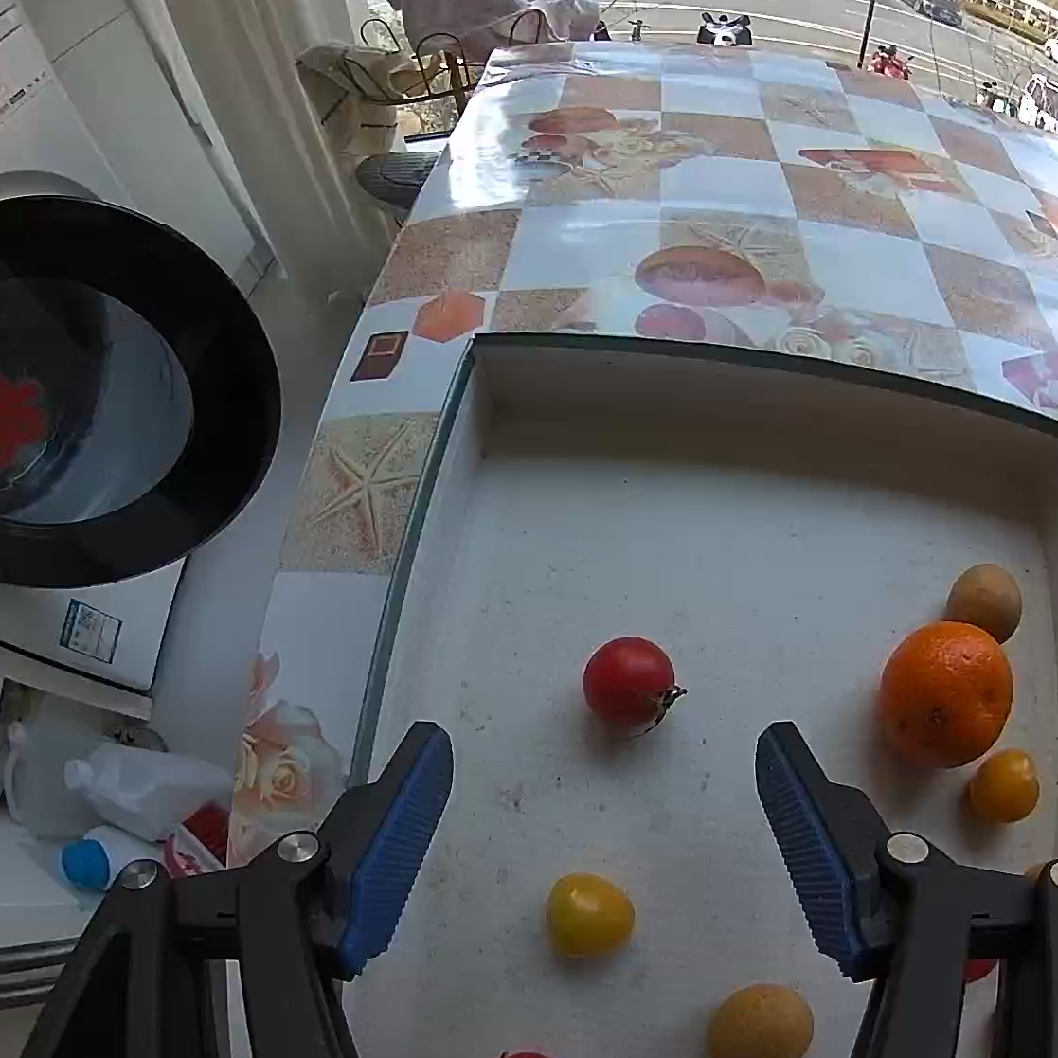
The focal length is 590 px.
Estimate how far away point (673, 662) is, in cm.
16.1
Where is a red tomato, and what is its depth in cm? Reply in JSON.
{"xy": [630, 680], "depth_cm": 14.1}
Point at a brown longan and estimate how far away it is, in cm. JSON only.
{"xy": [985, 601], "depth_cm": 14.2}
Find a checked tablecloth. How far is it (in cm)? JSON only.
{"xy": [786, 178], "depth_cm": 24.5}
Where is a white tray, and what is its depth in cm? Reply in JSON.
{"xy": [750, 386], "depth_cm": 16.9}
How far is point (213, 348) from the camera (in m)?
0.366
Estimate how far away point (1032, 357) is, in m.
0.201
